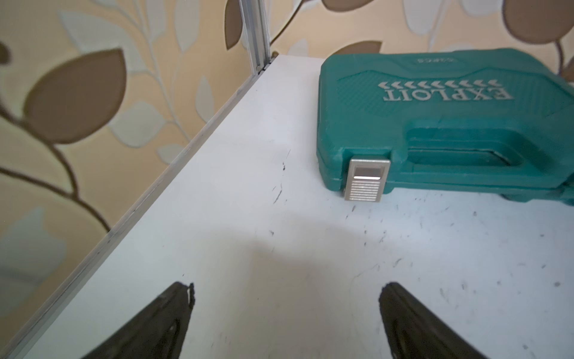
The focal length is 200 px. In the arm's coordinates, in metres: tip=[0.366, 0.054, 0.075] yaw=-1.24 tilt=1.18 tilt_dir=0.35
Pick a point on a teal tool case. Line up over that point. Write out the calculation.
Teal tool case: pixel (435, 124)
Spot straight below the gripper: (290, 317)
Offset right in the image ≈ 0.134 m
Offset up in the image ≈ 0.128 m
Image right, in the arm's axes = (cos(yaw), sin(yaw)) = (cos(-1.24), sin(-1.24)) = (0.325, -0.946)
Image up, in the arm's axes = (-sin(yaw), cos(yaw)) = (0.946, 0.325)
Move = offset right × image right + offset up × image up = 0.134 × (0.325, -0.946) + 0.128 × (0.946, 0.325) = (0.165, -0.085) m
Goal = tip + move = (0.366, 0.054) + (0.165, -0.085) = (0.531, -0.031) m
Distance to move = √(0.165² + (-0.085)²) = 0.186 m
Lined up before moving (within 0.02 m)? 0.186 ≥ 0.02, so no
